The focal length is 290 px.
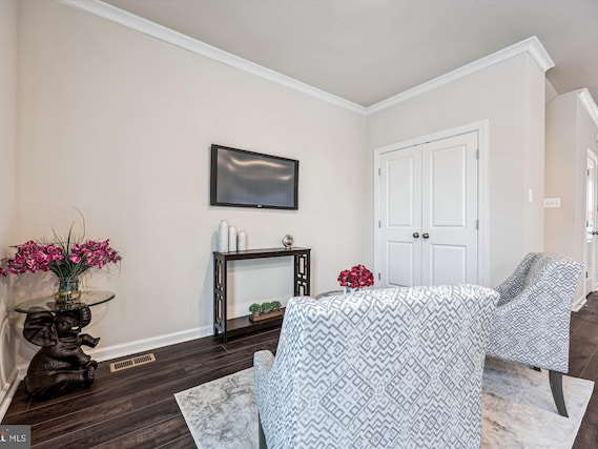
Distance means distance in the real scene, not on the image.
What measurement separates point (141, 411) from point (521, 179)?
11.2 feet

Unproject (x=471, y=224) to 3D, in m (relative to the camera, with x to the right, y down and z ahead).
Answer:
(1.77, 0.00, 3.05)

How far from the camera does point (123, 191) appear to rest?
2.28 meters

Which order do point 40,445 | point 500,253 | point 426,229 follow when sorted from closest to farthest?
1. point 40,445
2. point 500,253
3. point 426,229

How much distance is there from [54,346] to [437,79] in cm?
411

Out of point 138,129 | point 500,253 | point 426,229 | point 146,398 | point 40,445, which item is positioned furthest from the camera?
point 426,229

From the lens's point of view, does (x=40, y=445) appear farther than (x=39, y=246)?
No

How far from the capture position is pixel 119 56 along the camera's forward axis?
89.4 inches

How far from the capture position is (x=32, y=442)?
136 centimetres

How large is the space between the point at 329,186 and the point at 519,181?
75.7 inches

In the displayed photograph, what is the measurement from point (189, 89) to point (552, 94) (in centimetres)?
421

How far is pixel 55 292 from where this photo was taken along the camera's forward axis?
2.01 metres

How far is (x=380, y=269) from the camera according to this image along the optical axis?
3.95 meters

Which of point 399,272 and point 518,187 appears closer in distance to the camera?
point 518,187

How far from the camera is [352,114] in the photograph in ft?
13.1

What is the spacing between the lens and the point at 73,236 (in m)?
2.08

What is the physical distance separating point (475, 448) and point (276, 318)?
80.9 inches

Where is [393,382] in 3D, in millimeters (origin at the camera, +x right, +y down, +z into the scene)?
(277, 464, 870)

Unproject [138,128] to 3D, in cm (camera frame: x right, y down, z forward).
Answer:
(-130, -77, 235)

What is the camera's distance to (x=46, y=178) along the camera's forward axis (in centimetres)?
200

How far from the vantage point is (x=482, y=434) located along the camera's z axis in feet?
4.80

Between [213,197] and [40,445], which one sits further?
[213,197]

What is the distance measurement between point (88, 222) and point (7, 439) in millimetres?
1309
